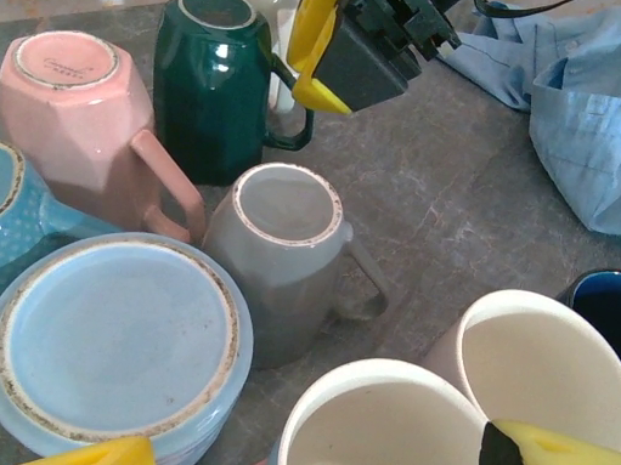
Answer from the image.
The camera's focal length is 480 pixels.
[request] Sideways bump of the pale mug at pixel <74, 103> with the gripper: trailing edge is right or left, camera view?
[reply] right
[request] Turning the camera which way, right or left, would fail to move the pale mug at pixel <74, 103> toward the centre of the frame?
[reply] right
[request] If this photo were mirrored horizontally, on which side of the gripper would the dark green mug at pixel <214, 58> appear, right or left?
[reply] right
[request] Hauling the dark green mug at pixel <214, 58> over to the white mug at pixel <525, 358>, which side of the dark green mug at pixel <214, 58> is the trailing side, left or right?
[reply] left
